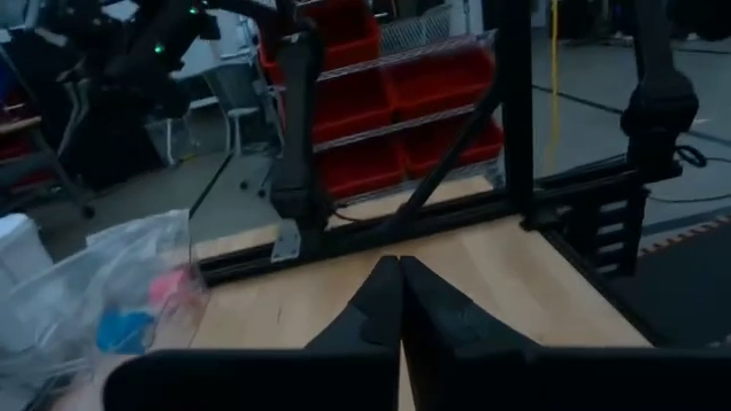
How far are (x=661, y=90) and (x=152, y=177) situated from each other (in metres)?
4.665

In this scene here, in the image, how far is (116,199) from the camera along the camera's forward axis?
149.94 inches

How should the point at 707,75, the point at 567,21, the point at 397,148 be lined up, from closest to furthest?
the point at 397,148 → the point at 707,75 → the point at 567,21

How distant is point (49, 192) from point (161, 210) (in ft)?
5.029

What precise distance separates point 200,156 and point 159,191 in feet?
3.163

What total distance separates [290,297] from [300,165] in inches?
8.10

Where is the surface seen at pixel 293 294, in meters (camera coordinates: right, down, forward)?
(-0.112, 0.139, 0.580)

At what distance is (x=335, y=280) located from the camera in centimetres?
58.9

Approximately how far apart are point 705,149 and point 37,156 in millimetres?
4960

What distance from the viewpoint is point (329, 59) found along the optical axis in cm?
173.0

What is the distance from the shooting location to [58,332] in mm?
484

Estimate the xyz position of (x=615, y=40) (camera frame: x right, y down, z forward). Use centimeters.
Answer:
(321.0, -211.7, 472.7)

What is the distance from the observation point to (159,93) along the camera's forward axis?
315 millimetres

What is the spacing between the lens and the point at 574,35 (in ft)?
15.709

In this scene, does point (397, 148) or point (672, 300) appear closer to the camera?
point (672, 300)

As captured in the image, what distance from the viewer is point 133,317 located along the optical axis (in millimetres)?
500

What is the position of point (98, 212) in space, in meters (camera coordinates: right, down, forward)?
(-2.548, 0.072, 3.534)

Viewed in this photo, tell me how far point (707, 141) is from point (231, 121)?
3176 mm

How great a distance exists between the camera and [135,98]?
0.342 metres

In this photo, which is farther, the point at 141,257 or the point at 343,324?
the point at 141,257

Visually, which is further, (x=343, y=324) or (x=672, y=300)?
(x=672, y=300)

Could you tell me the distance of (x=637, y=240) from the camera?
0.657 m

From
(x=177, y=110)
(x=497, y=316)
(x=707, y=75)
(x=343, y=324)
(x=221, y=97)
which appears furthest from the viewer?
(x=707, y=75)
